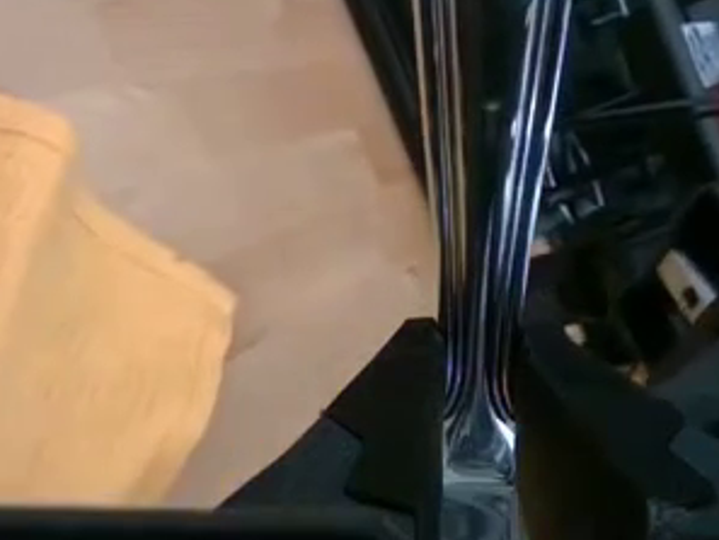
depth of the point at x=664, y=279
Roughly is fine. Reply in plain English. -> The point at x=664, y=279 is at a depth of 24 cm.
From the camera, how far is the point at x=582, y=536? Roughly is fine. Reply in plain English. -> The picture puts the point at x=582, y=536 at a depth of 8 cm.
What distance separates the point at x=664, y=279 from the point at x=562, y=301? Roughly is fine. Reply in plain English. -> The real-world distance between the point at x=664, y=279 and the point at x=562, y=301 is approximately 32 cm.
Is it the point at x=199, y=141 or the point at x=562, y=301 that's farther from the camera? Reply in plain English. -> Comparing the point at x=199, y=141 with the point at x=562, y=301, the object at greater depth is the point at x=562, y=301.
